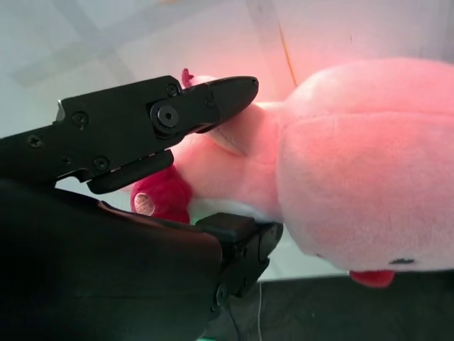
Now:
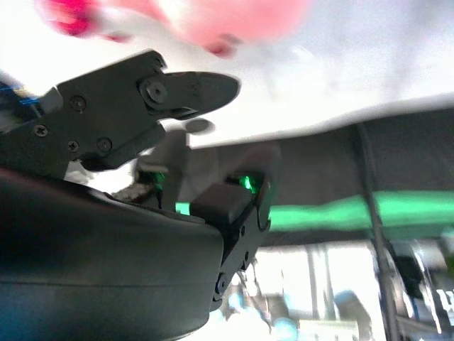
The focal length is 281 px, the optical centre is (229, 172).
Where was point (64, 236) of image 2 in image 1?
on the gripper
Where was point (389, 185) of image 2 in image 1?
out of view
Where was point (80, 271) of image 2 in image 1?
on the gripper
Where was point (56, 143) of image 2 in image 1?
on the gripper
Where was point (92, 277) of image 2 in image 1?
on the gripper
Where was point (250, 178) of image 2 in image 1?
moved
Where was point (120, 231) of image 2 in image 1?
on the gripper
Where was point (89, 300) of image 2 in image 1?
on the gripper
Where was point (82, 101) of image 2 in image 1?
on the gripper
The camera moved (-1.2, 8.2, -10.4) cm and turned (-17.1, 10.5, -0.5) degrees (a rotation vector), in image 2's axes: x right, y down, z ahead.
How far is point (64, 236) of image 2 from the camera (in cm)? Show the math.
Match in image 1: it moves with the camera, so can't triangulate
Estimated depth: about 5.4 cm
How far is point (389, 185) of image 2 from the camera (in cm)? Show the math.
Match in image 1: out of view, so can't triangulate
Estimated depth: about 67.9 cm
